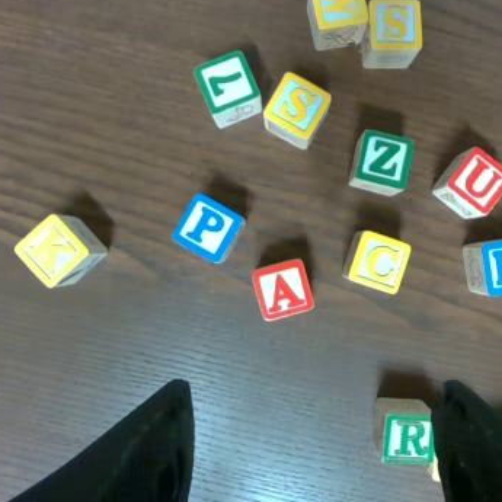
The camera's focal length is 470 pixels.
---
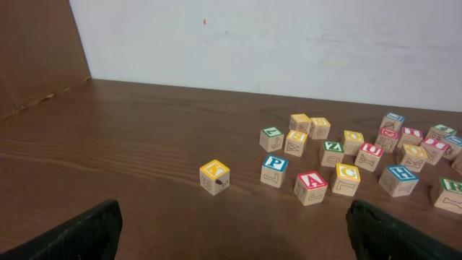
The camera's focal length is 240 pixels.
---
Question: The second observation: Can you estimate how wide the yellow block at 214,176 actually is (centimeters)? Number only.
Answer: 4.7

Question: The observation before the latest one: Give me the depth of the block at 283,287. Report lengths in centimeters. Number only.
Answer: 26.5

